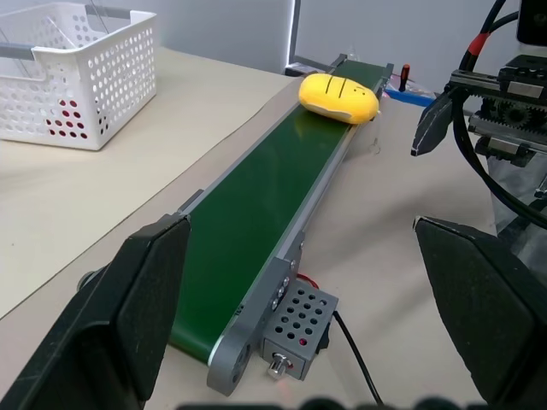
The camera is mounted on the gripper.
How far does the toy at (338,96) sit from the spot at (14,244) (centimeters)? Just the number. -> 38.0
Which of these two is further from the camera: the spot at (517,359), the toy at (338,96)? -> toy at (338,96)
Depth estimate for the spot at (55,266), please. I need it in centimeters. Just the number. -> 29.9
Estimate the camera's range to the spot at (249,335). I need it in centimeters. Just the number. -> 19.6
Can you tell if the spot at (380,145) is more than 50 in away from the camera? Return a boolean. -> False
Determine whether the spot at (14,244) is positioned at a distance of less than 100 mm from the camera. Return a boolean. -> False
